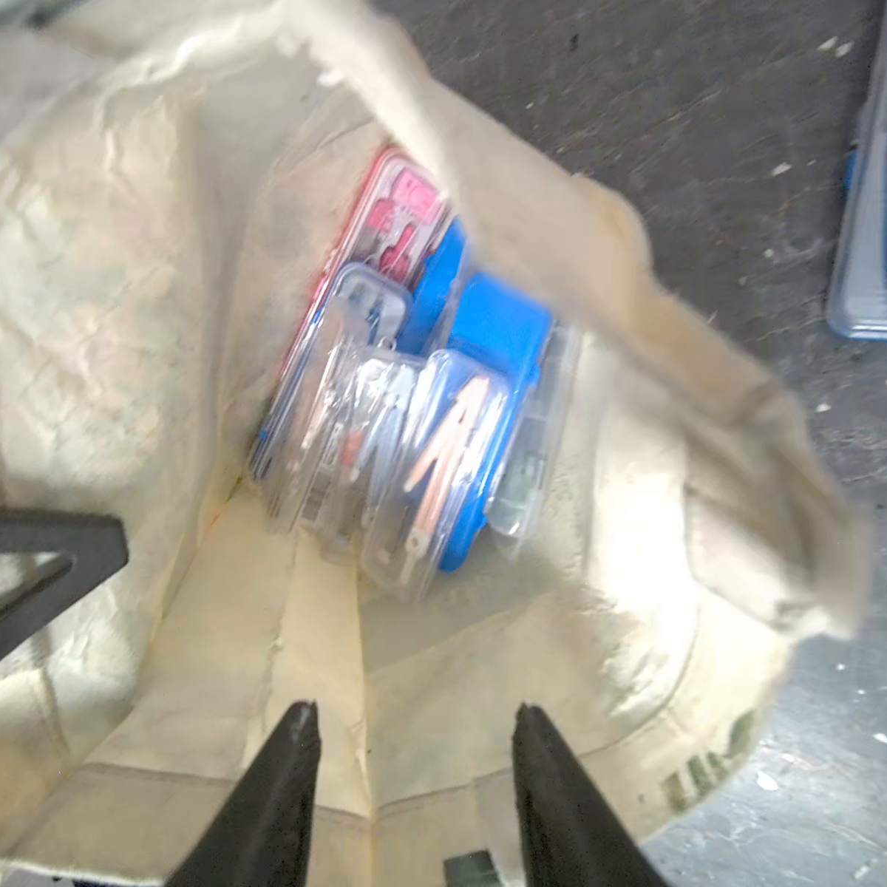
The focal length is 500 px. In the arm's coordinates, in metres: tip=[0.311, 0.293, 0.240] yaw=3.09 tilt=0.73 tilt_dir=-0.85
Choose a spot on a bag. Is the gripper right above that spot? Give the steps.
Bag: at (35, 281)
Going straight down, the gripper lands at: (634, 552)
Error right in the image ≈ -0.100 m
Error up in the image ≈ 0.089 m
Image right, in the arm's axes = (cos(yaw), sin(yaw)) = (cos(3.09), sin(3.09)) = (-0.999, 0.052)
Image up, in the arm's axes = (-sin(yaw), cos(yaw)) = (-0.052, -0.999)
Move = error right × image right + error up × image up = -0.100 × (-0.999, 0.052) + 0.089 × (-0.052, -0.999) = (0.095, -0.094) m
Target = tip + move = (0.311, 0.293) + (0.095, -0.094) = (0.406, 0.199) m
Distance to move = √(0.095² + (-0.094)²) = 0.134 m
Lined up (within 0.02 m)? 0.134 ≥ 0.02, so no
